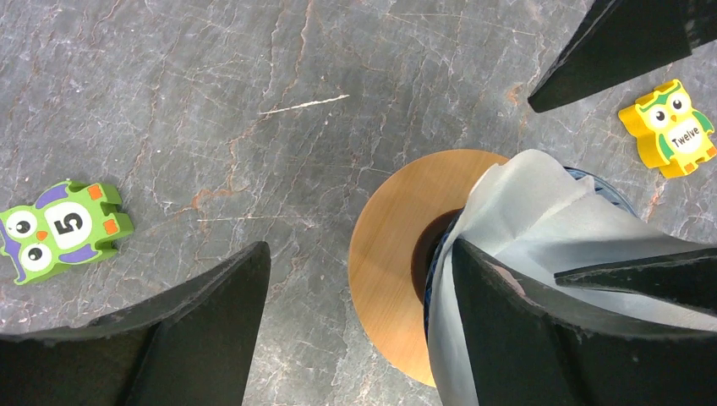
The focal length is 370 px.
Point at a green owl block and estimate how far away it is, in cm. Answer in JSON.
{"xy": [61, 232], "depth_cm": 23.2}
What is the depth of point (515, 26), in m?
0.301
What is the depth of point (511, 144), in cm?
29.2
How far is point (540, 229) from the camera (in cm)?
12.1
